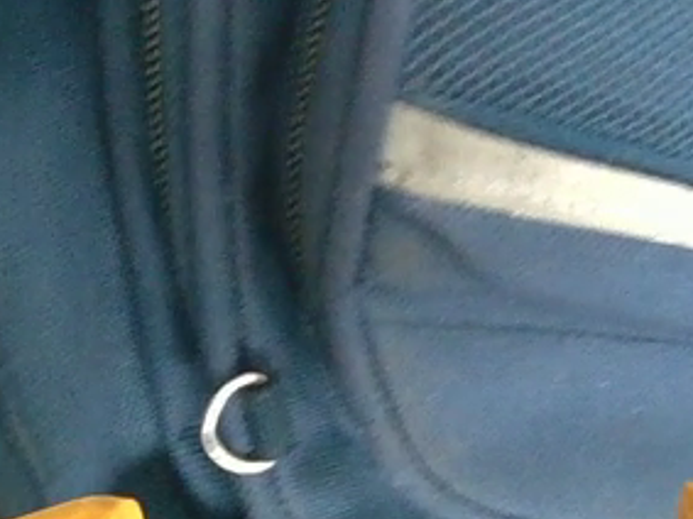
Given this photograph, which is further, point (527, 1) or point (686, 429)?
point (686, 429)

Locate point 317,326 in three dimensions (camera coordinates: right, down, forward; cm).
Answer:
(-0.4, 0.9, 12.6)

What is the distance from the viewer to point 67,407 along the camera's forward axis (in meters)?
0.135

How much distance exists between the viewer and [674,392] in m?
0.152

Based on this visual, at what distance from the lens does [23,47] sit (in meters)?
0.128

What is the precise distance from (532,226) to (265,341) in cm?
3.9

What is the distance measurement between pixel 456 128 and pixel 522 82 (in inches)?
0.43

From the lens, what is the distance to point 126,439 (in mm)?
139

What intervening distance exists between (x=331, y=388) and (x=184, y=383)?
0.070 feet

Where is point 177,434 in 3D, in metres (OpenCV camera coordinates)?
(-0.024, 0.025, 0.139)

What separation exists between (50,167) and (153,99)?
0.017 meters

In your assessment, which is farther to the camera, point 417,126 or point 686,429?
point 686,429

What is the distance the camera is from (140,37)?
0.412 feet

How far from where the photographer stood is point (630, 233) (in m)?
0.134

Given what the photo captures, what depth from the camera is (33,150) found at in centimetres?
13.0

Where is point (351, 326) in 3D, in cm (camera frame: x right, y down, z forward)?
(0.1, 0.8, 12.3)

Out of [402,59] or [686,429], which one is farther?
[686,429]

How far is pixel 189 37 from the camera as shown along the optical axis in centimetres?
12.0

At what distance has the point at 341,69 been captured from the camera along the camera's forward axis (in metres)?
0.113

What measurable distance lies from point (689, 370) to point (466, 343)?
0.044m
